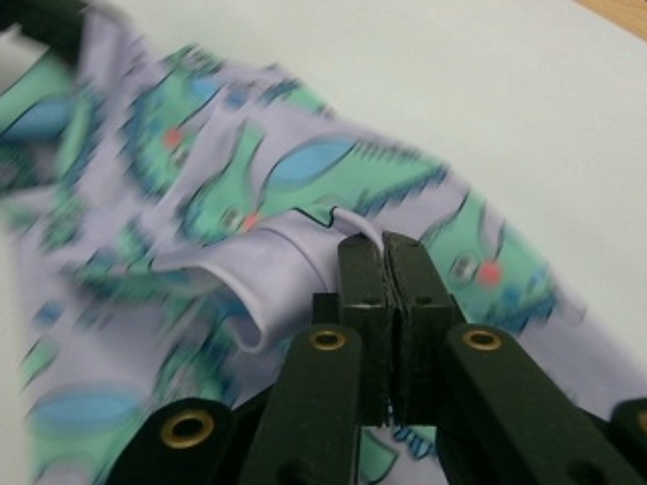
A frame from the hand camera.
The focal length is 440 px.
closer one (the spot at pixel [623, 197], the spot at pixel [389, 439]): spot at pixel [389, 439]
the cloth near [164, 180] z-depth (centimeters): 19.7
